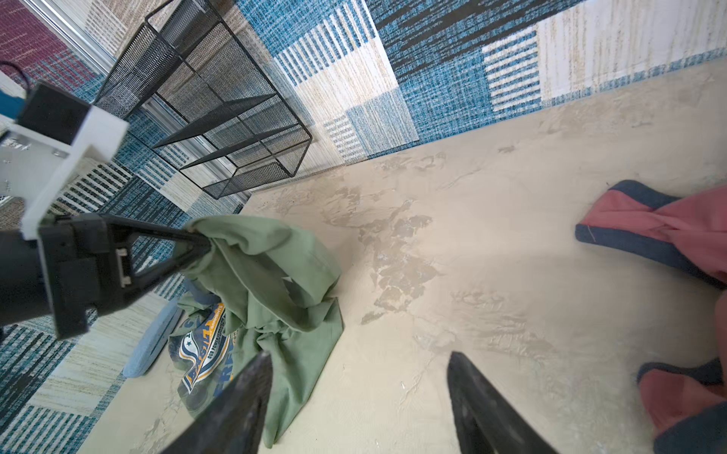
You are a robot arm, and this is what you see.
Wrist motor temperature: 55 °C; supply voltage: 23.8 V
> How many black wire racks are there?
One
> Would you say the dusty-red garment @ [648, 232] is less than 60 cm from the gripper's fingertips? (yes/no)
Yes.
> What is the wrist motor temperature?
55 °C
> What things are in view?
Robot arm with gripper, green cloth, dark garment with lettering, dusty-red and navy garment, black wire rack, patterned woven rug, worn beige surface
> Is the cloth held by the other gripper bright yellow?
No, the cloth it's holding is green.
